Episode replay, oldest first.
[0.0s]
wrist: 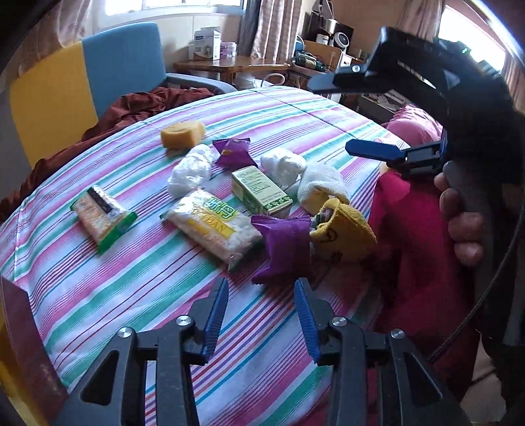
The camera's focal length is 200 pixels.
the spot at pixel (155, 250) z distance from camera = 18.2cm.
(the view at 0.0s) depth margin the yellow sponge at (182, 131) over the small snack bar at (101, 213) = 8.8cm.
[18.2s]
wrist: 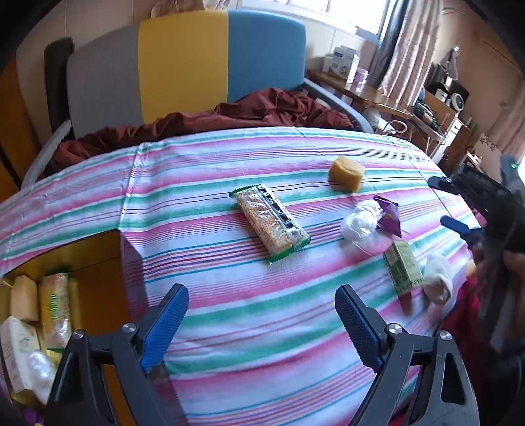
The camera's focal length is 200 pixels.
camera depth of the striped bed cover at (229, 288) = 19.9cm.
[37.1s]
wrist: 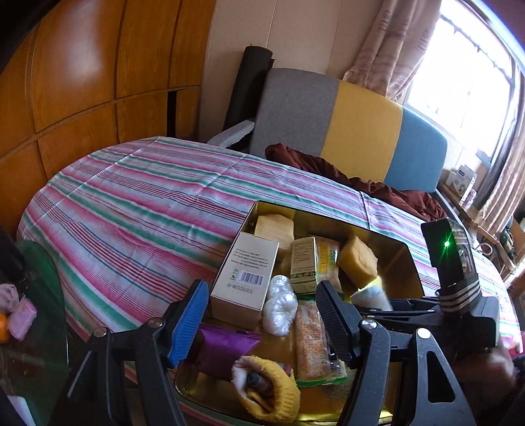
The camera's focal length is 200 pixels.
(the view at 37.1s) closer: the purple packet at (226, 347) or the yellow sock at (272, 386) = The yellow sock.
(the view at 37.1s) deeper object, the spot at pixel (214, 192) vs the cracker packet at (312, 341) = The spot at pixel (214, 192).
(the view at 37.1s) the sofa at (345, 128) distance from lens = 85.8cm.
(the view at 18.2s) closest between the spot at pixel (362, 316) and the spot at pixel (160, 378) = The spot at pixel (362, 316).
